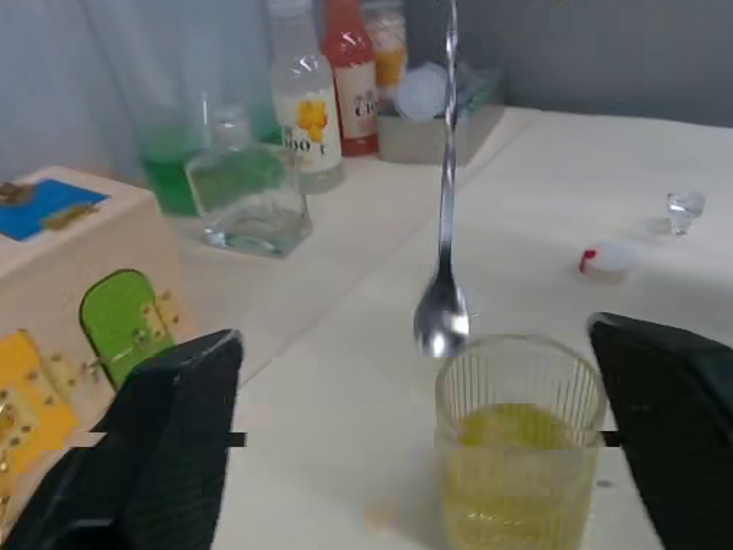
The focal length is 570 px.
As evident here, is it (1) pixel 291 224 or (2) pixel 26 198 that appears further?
(1) pixel 291 224

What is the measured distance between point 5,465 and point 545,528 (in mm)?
274

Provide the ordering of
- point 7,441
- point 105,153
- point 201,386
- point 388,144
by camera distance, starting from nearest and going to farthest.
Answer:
point 201,386 < point 7,441 < point 105,153 < point 388,144

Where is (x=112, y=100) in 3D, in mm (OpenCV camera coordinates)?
(-225, -154, 502)

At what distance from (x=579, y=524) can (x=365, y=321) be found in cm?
21.4

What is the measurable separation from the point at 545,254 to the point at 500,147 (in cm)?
22.9

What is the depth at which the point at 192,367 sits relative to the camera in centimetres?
7.9

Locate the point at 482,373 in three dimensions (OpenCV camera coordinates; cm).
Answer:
(5.3, 4.5, 26.2)

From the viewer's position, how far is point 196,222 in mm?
573

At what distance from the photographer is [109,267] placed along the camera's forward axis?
32.6 cm

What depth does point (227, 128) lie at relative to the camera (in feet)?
1.552

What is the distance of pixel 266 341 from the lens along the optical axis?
1.366 feet

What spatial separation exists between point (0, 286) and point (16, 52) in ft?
0.659

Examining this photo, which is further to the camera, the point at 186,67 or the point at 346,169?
the point at 346,169

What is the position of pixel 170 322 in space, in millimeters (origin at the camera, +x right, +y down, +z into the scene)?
(-126, 31, 365)

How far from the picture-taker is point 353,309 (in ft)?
1.429

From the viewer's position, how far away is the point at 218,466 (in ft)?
0.281

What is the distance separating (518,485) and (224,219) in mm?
363

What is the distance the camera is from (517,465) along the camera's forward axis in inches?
8.61

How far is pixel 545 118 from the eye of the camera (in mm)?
707

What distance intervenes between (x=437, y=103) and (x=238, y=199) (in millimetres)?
238

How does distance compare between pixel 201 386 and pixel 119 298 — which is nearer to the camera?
pixel 201 386

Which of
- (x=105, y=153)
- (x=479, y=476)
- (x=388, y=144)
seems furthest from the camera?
(x=388, y=144)
